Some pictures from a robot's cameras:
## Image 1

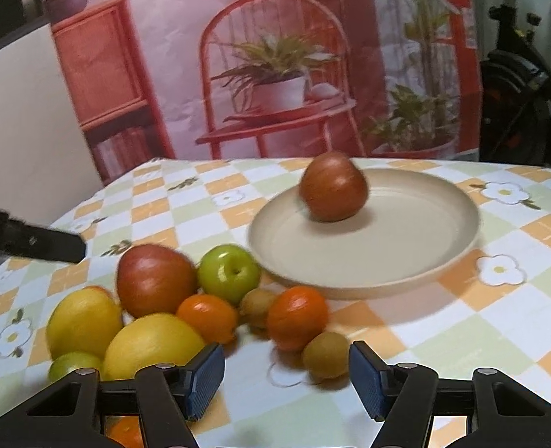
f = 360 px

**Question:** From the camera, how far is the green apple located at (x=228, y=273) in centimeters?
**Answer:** Roughly 24.6 centimeters.

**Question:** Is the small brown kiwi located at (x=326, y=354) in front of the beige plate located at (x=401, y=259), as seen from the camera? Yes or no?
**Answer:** Yes.

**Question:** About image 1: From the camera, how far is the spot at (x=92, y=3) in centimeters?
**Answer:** Roughly 69.5 centimeters.

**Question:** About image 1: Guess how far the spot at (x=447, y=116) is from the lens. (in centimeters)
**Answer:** Roughly 110.0 centimeters.

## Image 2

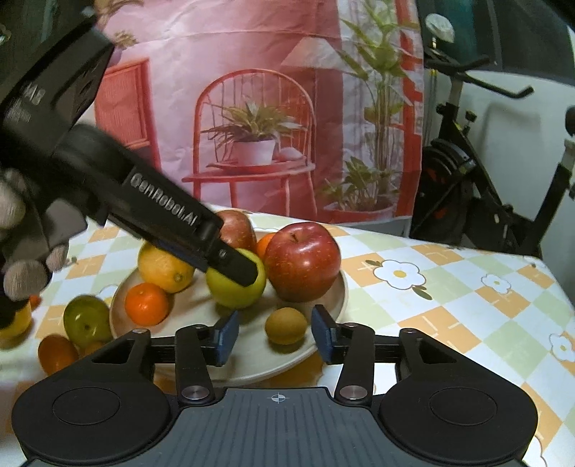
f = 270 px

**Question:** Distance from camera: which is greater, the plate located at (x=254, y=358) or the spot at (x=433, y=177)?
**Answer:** The spot at (x=433, y=177).

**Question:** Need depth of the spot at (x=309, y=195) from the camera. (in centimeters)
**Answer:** Roughly 97.7 centimeters.

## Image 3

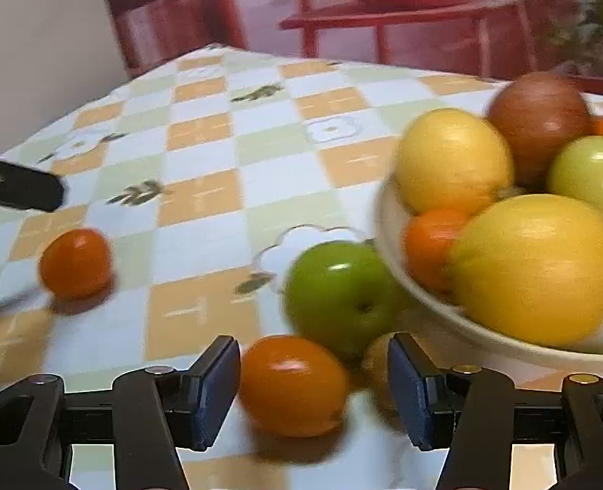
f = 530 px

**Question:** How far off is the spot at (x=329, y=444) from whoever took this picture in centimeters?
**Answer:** Roughly 18.1 centimeters.

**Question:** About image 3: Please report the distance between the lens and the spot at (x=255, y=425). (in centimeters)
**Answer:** Roughly 19.3 centimeters.

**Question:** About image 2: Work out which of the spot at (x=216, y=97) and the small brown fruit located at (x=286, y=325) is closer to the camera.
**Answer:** The small brown fruit located at (x=286, y=325).

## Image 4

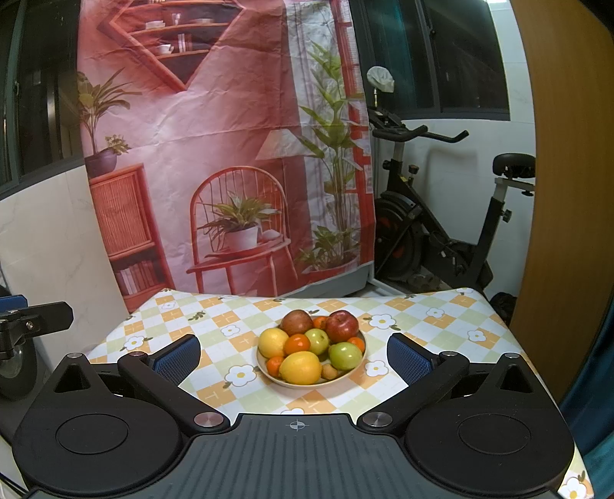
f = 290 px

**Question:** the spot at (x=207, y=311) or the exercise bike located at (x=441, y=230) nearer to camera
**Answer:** The spot at (x=207, y=311).

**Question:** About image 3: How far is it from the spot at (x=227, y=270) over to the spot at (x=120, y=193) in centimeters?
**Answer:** Roughly 13.8 centimeters.

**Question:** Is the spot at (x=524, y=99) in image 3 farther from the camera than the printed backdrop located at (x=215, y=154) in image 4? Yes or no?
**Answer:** No.

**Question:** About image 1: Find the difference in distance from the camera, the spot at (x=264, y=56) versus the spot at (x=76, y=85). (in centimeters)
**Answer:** Roughly 11.7 centimeters.

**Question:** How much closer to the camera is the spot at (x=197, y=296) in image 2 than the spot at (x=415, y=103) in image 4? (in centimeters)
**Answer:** 124.9 centimeters.

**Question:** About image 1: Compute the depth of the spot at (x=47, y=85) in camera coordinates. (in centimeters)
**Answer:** Roughly 98.4 centimeters.

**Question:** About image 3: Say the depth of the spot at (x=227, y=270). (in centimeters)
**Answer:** Roughly 27.3 centimeters.

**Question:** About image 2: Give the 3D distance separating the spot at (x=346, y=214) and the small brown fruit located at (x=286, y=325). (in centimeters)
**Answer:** Roughly 94.4 centimeters.

